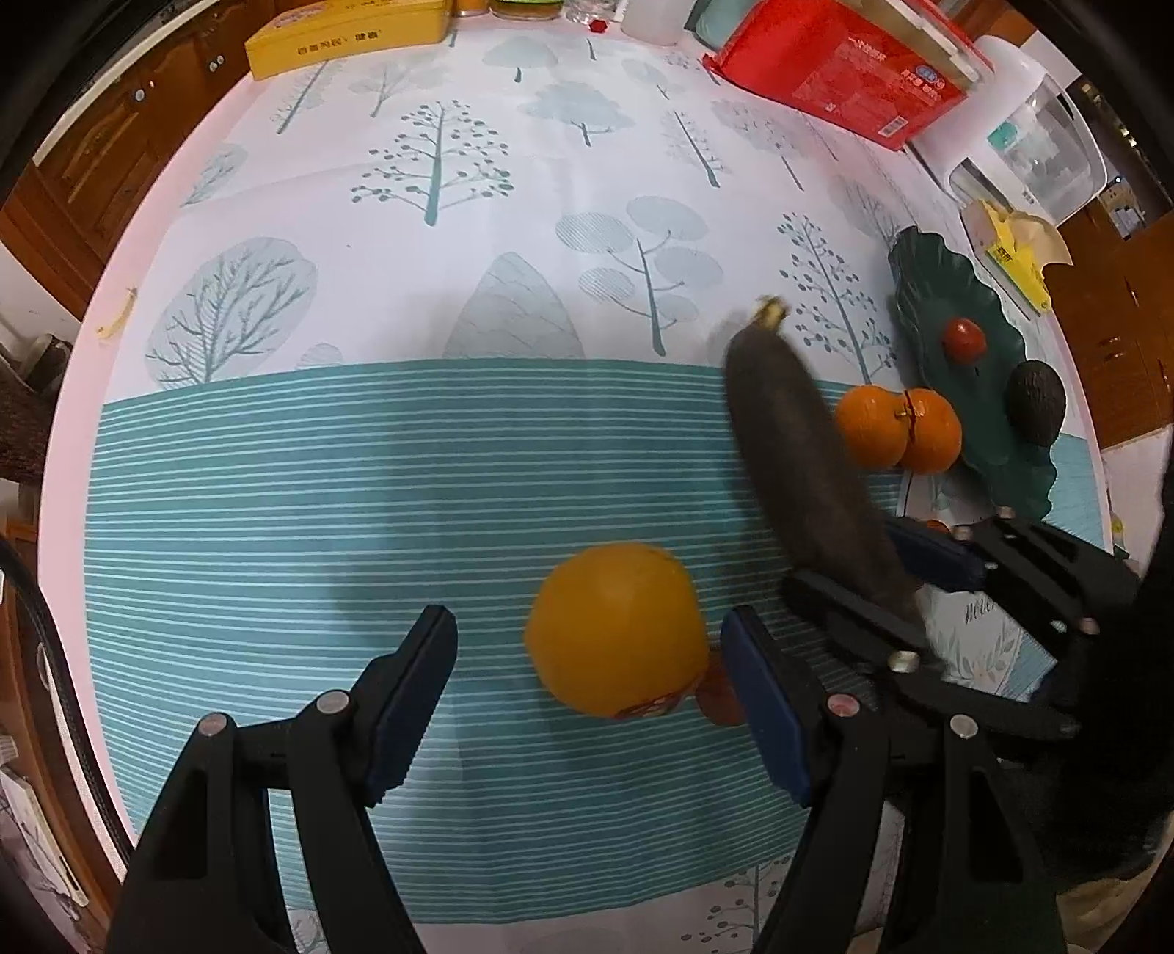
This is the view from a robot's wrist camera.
[INFO] straight-line distance the large orange at pixel (x=870, y=415) to the small yellow citrus at pixel (x=617, y=643) (centimeters): 15
[INFO] required jaw opening for the small yellow citrus (centimeters): 5
[INFO] the small yellow citrus compared to the large orange at pixel (x=870, y=415), nearer: small yellow citrus
